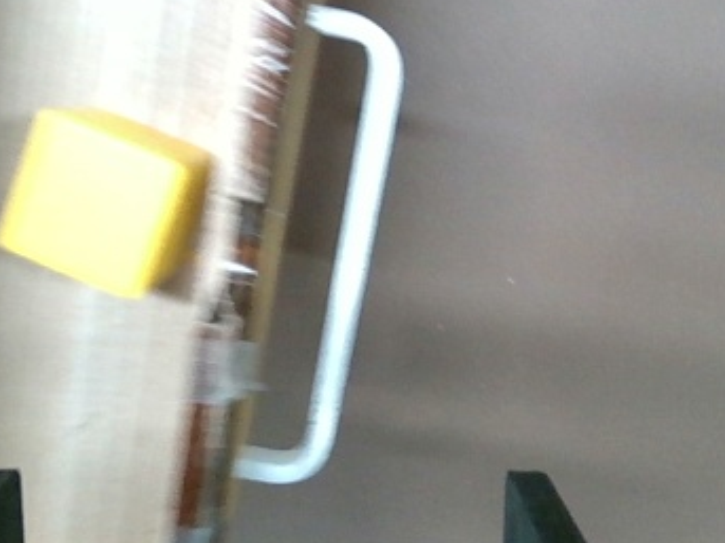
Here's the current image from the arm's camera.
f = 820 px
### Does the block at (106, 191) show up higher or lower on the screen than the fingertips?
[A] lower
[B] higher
B

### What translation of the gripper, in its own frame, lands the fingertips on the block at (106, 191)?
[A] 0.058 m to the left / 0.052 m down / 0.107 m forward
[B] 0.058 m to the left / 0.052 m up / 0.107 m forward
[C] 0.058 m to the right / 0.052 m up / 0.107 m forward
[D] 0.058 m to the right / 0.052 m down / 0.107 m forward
B

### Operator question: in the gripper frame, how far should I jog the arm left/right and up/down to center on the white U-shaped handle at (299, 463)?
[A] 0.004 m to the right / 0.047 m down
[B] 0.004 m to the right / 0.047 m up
A

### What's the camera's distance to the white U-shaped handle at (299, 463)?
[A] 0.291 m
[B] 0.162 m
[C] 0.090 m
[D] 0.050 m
A

